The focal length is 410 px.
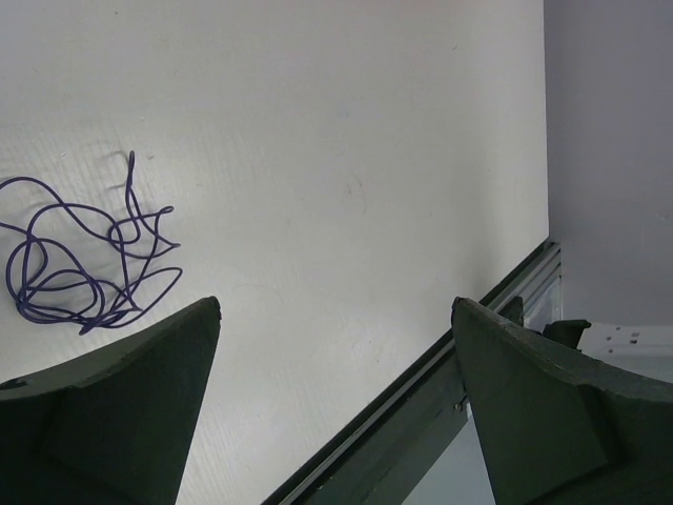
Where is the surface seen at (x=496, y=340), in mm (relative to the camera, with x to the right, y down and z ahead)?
(41, 21, 107)

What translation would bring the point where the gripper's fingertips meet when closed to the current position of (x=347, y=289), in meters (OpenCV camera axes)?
(0.010, 0.013, 0.256)

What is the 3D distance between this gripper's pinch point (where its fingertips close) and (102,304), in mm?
175

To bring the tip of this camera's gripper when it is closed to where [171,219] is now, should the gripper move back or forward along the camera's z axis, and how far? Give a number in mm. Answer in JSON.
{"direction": "forward", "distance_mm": 127}

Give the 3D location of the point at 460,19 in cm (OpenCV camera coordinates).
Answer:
(14.4, -28.5, 48.7)

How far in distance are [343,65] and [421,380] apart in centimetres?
37.5

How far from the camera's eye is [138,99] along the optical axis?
252 millimetres

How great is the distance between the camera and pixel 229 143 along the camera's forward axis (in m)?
0.30

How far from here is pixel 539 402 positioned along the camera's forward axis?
0.278 ft

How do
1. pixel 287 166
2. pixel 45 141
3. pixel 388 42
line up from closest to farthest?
pixel 45 141 → pixel 287 166 → pixel 388 42

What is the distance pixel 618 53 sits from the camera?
0.65 metres

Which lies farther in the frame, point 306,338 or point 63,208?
point 306,338

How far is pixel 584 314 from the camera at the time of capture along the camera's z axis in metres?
0.85

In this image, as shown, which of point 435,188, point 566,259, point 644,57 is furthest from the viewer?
point 566,259

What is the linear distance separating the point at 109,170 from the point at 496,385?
242 millimetres

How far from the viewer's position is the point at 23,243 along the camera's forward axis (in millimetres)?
216

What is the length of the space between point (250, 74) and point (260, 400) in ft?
0.85

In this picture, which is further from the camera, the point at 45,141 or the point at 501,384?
the point at 45,141

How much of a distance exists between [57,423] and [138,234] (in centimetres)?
21.6

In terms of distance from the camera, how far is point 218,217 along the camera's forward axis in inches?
11.81

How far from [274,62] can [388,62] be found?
5.56 inches

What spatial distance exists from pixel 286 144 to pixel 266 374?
191mm

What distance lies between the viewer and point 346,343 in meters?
0.42

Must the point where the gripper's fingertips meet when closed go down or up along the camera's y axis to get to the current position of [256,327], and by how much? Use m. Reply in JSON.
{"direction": "down", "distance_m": 0.039}

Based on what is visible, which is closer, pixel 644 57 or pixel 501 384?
pixel 501 384

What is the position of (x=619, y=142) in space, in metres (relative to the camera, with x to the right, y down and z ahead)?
(0.477, -0.198, 0.692)

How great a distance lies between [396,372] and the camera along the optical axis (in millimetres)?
484
